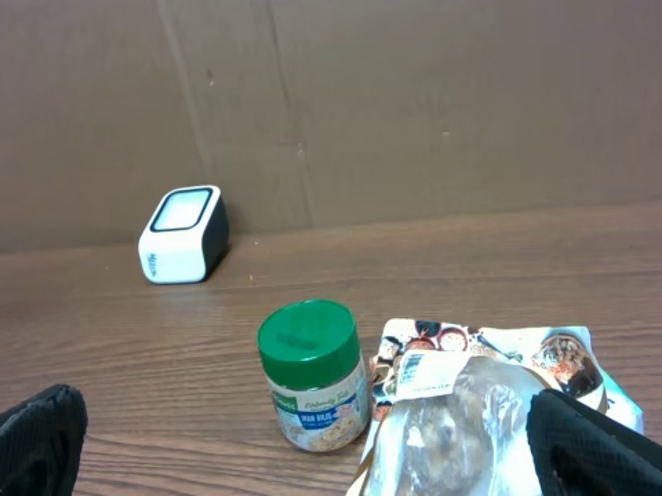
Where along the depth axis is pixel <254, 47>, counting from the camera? 55.7 centimeters.
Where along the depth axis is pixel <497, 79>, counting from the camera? 52.6 centimeters.
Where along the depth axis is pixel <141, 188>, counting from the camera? 68.7 centimeters.
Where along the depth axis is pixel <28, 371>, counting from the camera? 44.4 centimeters.
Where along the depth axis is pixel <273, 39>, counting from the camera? 54.9 centimeters.
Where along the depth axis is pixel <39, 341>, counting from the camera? 49.4 centimeters.
